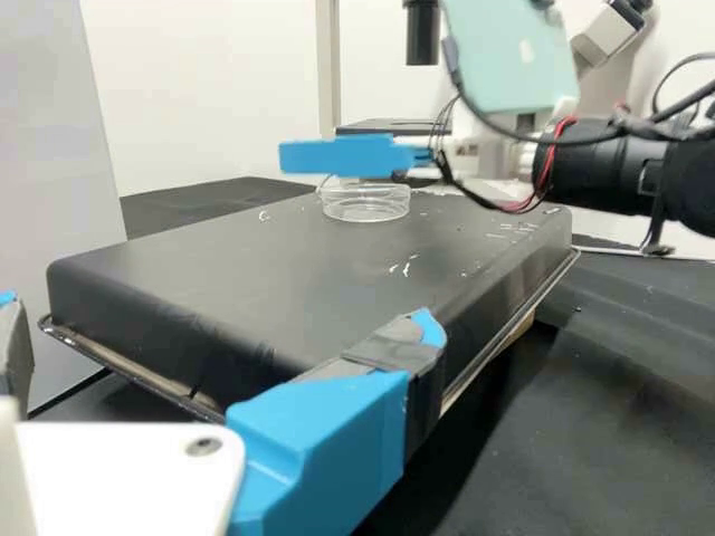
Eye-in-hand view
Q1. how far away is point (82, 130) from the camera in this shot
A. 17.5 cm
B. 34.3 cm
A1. B.

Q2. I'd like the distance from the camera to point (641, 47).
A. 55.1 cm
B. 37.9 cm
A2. A.

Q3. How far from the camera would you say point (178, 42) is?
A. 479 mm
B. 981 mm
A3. B.

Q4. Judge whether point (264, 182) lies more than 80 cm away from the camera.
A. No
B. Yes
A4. B.

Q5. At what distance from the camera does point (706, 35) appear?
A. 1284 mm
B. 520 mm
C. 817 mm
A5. B.

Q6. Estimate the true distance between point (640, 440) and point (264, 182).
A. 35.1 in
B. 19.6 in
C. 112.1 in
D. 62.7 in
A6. A.

